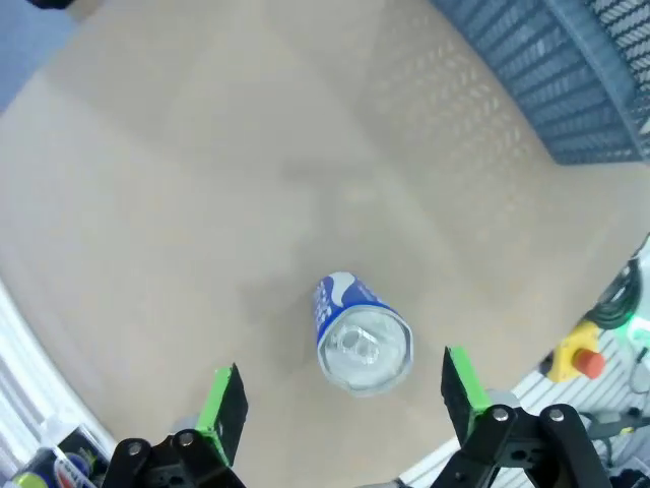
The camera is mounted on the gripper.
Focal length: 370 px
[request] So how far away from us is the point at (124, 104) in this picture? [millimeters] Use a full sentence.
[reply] The picture puts the point at (124, 104) at a depth of 286mm.
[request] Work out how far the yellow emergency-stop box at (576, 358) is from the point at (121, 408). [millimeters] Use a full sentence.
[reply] Between the yellow emergency-stop box at (576, 358) and the point at (121, 408), the distance is 572mm.
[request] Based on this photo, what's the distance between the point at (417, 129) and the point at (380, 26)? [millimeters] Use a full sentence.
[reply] Taking depth into account, the point at (417, 129) and the point at (380, 26) are 108mm apart.
